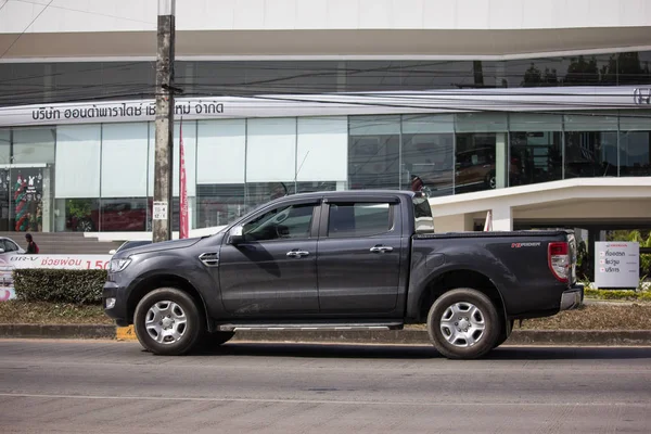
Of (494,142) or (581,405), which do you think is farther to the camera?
(494,142)

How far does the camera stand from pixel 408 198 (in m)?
11.2

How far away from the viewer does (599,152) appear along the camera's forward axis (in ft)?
107

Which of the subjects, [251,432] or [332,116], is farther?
[332,116]

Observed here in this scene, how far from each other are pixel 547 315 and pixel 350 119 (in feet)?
76.1

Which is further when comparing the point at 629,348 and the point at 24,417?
the point at 629,348

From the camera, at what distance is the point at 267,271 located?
36.4 feet

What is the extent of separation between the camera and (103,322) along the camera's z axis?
1494cm

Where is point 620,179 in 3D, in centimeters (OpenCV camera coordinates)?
(1017, -129, 3175)

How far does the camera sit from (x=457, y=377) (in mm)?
9461

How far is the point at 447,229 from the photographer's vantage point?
34844mm

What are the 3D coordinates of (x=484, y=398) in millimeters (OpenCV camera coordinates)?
(1408, 1610, 8148)

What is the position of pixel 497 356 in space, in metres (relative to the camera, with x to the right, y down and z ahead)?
(2.11, 1.71, 11.28)

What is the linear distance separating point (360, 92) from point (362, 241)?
75.0 feet

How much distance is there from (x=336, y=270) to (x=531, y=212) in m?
25.0

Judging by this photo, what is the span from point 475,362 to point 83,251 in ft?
84.5

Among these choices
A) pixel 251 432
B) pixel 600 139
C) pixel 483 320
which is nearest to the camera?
pixel 251 432

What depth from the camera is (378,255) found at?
10.8m

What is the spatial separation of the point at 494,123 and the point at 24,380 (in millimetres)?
25357

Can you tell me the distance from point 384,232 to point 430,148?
2246cm

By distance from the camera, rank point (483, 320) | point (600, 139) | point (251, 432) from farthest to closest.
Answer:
1. point (600, 139)
2. point (483, 320)
3. point (251, 432)

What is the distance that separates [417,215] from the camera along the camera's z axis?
1135 cm

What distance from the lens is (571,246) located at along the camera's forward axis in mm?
10938
